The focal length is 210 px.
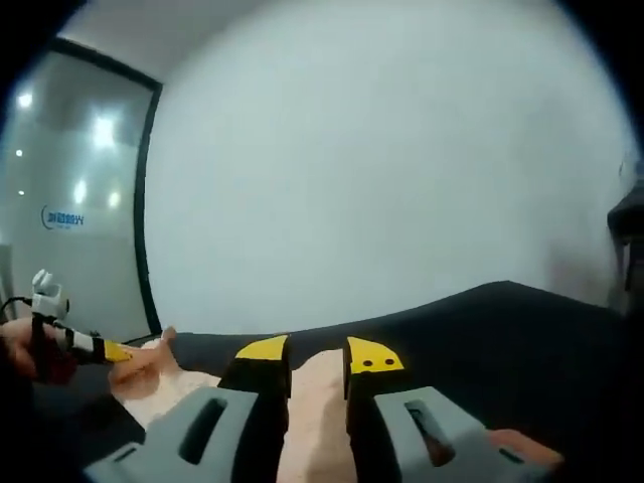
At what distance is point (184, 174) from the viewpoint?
0.669m

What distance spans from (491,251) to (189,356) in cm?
76.6

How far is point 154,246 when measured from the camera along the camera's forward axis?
0.732m

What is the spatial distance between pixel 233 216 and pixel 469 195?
2.030ft

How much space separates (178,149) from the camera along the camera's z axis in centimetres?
69.6

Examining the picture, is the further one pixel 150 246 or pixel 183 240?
pixel 150 246

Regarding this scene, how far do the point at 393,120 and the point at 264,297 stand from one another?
567mm

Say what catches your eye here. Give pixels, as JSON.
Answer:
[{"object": "dark-framed glass panel", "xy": [70, 201]}]

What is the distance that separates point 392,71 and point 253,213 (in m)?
0.564

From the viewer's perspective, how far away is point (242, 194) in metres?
0.572

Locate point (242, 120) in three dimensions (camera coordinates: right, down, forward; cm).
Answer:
(-25.7, -39.6, 58.3)

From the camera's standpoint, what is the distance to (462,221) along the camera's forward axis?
395 millimetres

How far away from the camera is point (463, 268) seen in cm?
39.6

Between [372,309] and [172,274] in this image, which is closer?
[372,309]

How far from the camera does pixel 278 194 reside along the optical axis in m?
0.534

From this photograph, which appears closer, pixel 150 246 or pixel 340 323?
pixel 340 323

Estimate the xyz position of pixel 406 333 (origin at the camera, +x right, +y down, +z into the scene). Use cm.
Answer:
(14.2, 15.4, 30.9)

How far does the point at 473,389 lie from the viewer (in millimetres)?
117
